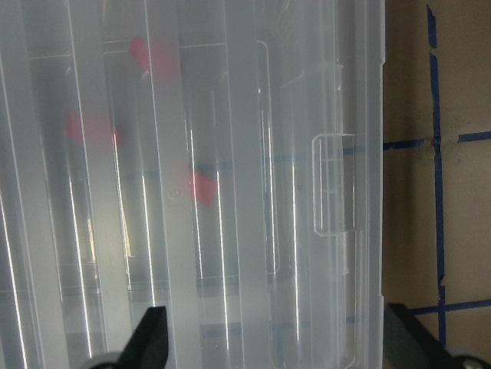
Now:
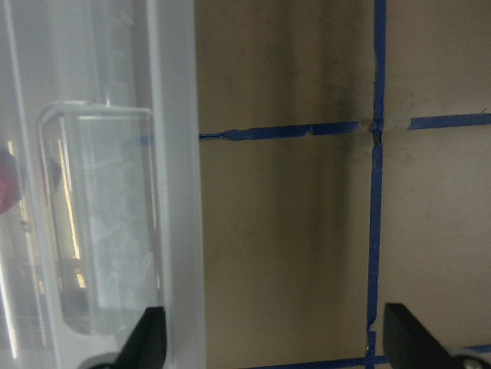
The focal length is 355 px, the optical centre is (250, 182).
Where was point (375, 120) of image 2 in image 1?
[435, 137]
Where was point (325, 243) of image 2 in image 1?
[406, 221]
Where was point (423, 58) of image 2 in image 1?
[463, 96]
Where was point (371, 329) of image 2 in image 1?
[441, 284]
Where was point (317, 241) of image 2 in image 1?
[400, 221]
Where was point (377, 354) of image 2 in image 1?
[446, 303]
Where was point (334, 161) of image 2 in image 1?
[409, 165]
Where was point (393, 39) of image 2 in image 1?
[444, 86]
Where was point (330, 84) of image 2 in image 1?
[404, 116]
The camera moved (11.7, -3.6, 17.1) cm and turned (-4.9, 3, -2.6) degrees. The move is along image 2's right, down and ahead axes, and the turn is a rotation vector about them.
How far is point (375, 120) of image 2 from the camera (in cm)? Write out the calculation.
In image 1: (435, 137)
Lens distortion: small
Without the rotation = (435, 137) rotated by (4.9, -3, 2.6) degrees = (417, 115)
Shift in x = 417 - 375 = 42 px
Pixels from centre = 417 - 250 = 167 px
Depth = (focal length × move right - pixels from centre × move ahead) / shift = (355 × 11.7 - 167 × 17.1) / 42 = (4153.5 - 2855.7) / 42 = 1297.8 / 42 = 30.9 cm
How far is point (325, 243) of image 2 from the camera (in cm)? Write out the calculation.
In image 1: (406, 221)
Lens distortion: small
Without the rotation = (406, 221) rotated by (4.9, -3, 2.6) degrees = (382, 196)
Shift in x = 382 - 325 = 57 px
Pixels from centre = 382 - 250 = 132 px
Depth = (focal length × move right - pixels from centre × move ahead) / shift = (355 × 11.7 - 132 × 17.1) / 57 = (4153.5 - 2257.2) / 57 = 1896.3 / 57 = 33.3 cm
